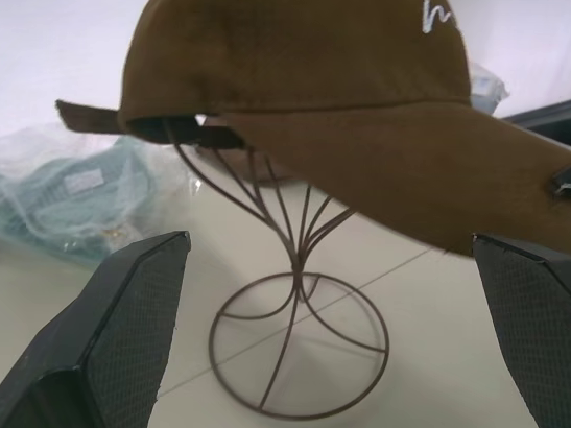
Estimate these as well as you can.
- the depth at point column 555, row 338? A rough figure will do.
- 7 cm
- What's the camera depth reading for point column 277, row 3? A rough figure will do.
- 15 cm
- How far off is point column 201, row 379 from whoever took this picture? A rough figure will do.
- 32 cm
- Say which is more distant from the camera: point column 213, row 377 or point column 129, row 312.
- point column 213, row 377
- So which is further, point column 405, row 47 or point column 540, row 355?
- point column 405, row 47
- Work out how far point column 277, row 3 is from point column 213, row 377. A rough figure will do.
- 28 cm
